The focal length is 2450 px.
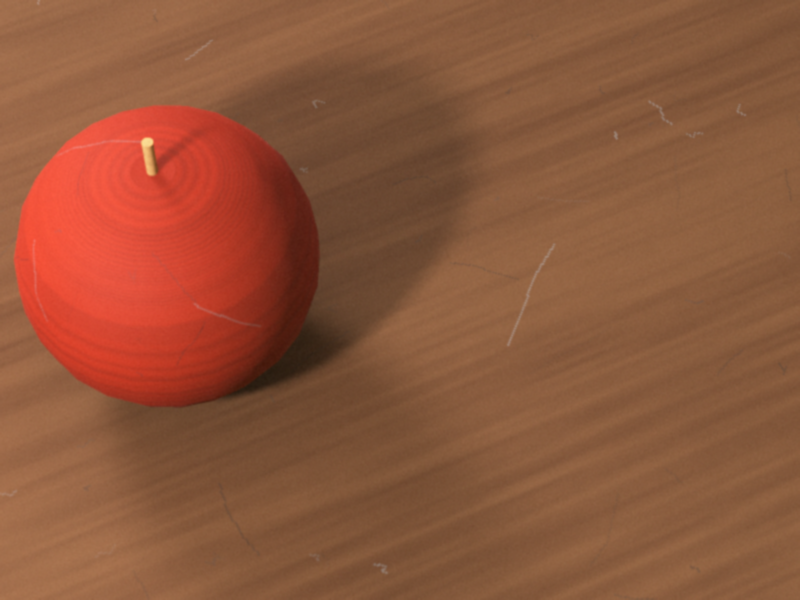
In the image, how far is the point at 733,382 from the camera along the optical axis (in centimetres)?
57.6

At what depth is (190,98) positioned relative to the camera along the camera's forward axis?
630 mm

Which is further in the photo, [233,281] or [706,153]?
[706,153]

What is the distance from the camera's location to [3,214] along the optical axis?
24.04 inches

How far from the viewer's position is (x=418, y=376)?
0.580m

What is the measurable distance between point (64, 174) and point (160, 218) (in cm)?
2.8

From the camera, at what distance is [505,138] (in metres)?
0.620

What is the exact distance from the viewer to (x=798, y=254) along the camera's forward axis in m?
0.597

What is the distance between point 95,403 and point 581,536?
0.119 m

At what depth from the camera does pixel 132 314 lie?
0.530 m

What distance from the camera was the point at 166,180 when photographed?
1.752ft

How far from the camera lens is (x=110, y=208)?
532 mm

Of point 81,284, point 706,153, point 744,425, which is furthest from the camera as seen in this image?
point 706,153

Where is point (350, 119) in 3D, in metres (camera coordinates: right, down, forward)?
(-0.013, -0.046, 0.625)

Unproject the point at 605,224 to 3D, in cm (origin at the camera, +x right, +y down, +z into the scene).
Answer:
(5.1, -1.9, 60.3)

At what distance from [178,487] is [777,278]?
6.03 inches

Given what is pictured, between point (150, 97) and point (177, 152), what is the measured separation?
9.5 cm

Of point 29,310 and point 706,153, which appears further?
point 706,153

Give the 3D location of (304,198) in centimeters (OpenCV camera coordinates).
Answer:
(-2.2, -2.3, 55.6)

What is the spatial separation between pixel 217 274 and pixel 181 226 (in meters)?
0.013

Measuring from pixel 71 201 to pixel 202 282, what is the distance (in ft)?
0.115

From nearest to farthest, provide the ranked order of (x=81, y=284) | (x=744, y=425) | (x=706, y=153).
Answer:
(x=81, y=284), (x=744, y=425), (x=706, y=153)
